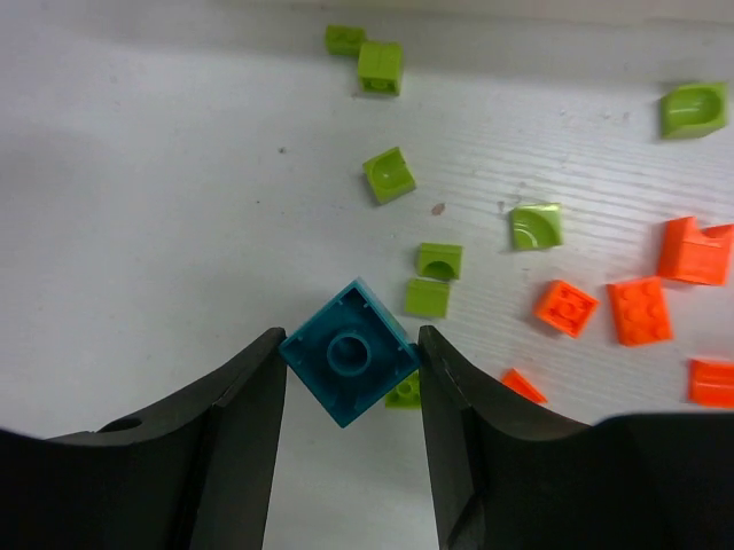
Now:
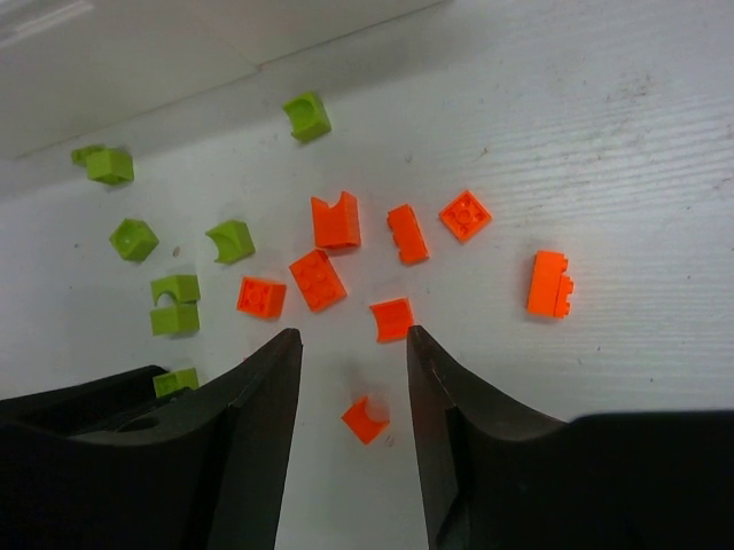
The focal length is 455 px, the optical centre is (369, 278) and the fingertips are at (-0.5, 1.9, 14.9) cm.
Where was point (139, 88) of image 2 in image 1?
out of view
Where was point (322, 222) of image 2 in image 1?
[692, 252]
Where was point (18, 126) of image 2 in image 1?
out of view
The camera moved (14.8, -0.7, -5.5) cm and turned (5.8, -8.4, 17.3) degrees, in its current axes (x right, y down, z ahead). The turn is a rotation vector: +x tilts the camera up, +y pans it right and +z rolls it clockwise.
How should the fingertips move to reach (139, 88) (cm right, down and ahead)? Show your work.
In image 1: out of view, so can't triangulate
Depth by eye ≈ 21.5 cm
Right of the camera ≈ -11.0 cm
Down from the camera ≈ -9.1 cm
From the fingertips = (right, down, depth) − fingertips = (-11.0, -9.1, 21.5) − (-0.5, 1.9, 14.9) = (-10.5, -11.0, 6.6) cm
If I closed now, would that point be between the fingertips? no
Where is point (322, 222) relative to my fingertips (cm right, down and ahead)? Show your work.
In image 1: (692, 252)
Lens distortion: small
Corrected for the turn = (692, 252) rotated by (-5.8, 8.4, -17.3) degrees = (780, 181)
Parallax in x = 780 − 322 = 458 px
Pixels from centre = 780 − 369 = 411 px
Depth = (focal length × move right − pixels from centre × move ahead) / parallax = (455 × 14.8 − 411 × (-5.5)) / 458 = (6734 − (-2260.5)) / 458 = 8994.5 / 458 = 19.6 cm
Right of the camera = (x − centre x) × depth / focal length = (322 − 369) × 19.6 / 455 = -2.0 cm
Down from the camera = (y − centre y) × depth / focal length = (222 − 278) × 19.6 / 455 = -2.4 cm
From the fingertips = (right, down, depth) − fingertips = (-2.0, -2.4, 19.6) − (-0.5, 1.9, 14.9) = (-1.5, -4.3, 4.7) cm
If I closed now, would that point be between the fingertips? no
